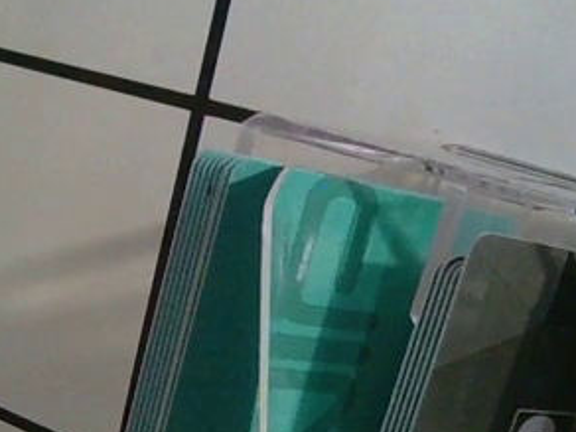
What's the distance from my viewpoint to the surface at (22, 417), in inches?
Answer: Close to 8.6 in.
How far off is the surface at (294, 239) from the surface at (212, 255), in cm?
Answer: Roughly 1.3 cm in a straight line.
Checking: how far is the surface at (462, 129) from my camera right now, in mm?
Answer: The surface at (462, 129) sits about 174 mm away.
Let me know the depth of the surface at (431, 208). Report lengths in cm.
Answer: Approximately 12.6 cm.
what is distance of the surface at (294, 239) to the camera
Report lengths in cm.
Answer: The camera is 12.2 cm from the surface at (294, 239).
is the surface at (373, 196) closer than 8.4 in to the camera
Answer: yes
